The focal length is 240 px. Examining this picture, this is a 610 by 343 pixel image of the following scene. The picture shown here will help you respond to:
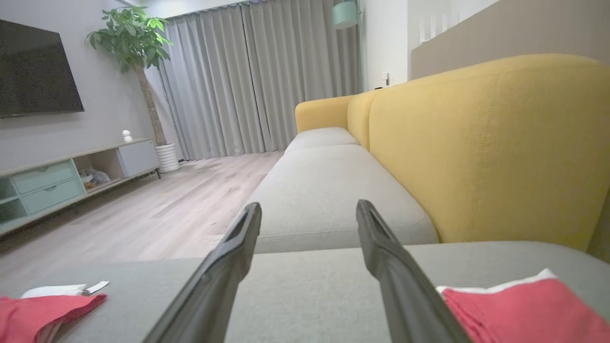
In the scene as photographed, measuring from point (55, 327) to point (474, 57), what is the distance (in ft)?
4.384

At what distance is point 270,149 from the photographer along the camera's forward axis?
12.079 feet

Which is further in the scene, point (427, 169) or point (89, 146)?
point (89, 146)

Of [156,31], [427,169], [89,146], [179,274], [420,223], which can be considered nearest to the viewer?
[179,274]

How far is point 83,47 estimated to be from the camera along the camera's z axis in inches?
88.11

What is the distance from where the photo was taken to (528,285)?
0.827ft

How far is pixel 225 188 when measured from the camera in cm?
210.7

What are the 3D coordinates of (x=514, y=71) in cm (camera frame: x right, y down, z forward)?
(38.4, -22.0, 41.7)

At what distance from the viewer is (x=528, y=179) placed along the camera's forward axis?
1.450 ft

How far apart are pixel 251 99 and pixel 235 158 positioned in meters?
0.913

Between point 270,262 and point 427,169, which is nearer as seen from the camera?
point 270,262

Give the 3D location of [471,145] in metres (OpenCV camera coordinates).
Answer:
(0.331, -0.091, 0.466)

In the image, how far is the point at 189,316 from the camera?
58 millimetres

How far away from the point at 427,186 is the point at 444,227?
4.99 inches

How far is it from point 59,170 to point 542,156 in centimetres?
265.5

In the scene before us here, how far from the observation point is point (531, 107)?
15.91 inches

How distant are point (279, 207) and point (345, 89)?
3120 millimetres

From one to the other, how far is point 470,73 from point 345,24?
105.86 inches

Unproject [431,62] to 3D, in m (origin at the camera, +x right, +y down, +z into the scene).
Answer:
(0.670, -0.685, 1.236)

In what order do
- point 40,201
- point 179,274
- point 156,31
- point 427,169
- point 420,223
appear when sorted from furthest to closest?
point 156,31, point 40,201, point 427,169, point 420,223, point 179,274

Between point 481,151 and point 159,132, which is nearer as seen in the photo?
point 481,151

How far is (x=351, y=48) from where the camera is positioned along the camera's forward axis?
3.158 metres

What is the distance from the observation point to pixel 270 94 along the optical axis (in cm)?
341.1
